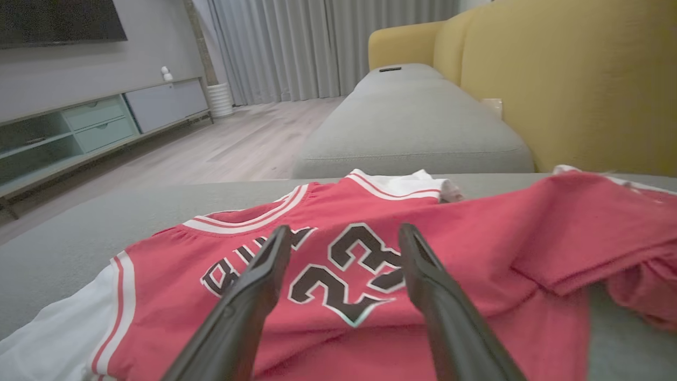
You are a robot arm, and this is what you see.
So which is further, the low cabinet at x=103, y=119 or the surface at x=261, y=14? -> The surface at x=261, y=14
How big is the depth gap between the surface at x=346, y=22 and the surface at x=270, y=300? [feet] -> 10.6 feet
How far is the surface at x=241, y=60 from where the picture was taken? [feet] -> 12.3 feet
Which is nearer in depth, the surface at x=309, y=231 or the surface at x=230, y=306? -> The surface at x=230, y=306
Tell me if the surface at x=434, y=132 is beyond 0.9 feet from the camera. -> Yes
